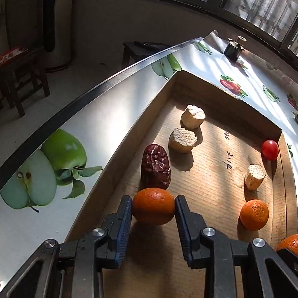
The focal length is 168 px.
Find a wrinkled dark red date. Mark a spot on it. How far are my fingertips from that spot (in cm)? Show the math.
Where the fingertips would meet: at (153, 199), depth ≈ 13.1 cm
Wrinkled dark red date: at (155, 166), depth ≈ 13.7 cm
Ahead = object depth - fingertip depth = 13.7 - 13.1 = 0.6 cm
Right of the fingertips ≈ 0.2 cm
Down from the fingertips ≈ -2.6 cm
Distance = √(ahead² + right² + down²) = √(0.6² + 0.2² + (-2.6)²) = 2.7 cm
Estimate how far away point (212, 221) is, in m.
0.147
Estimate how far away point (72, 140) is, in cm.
14.6
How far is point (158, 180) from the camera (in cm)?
13.5
